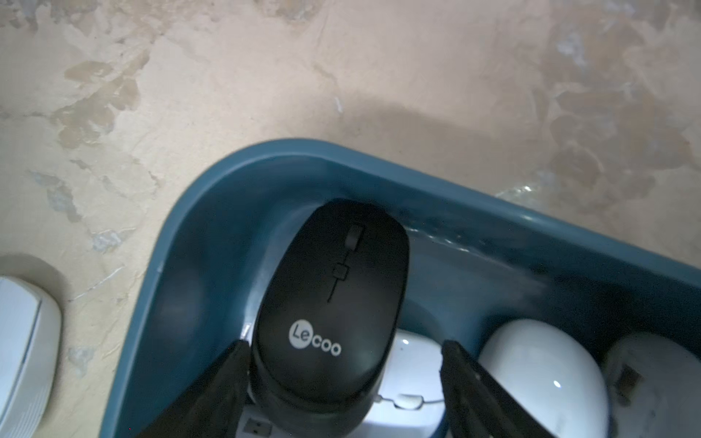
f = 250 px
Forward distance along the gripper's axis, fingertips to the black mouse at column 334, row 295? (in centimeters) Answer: 1.1cm
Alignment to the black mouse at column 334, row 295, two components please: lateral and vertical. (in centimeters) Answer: left: 0.5cm, then up: 1.8cm
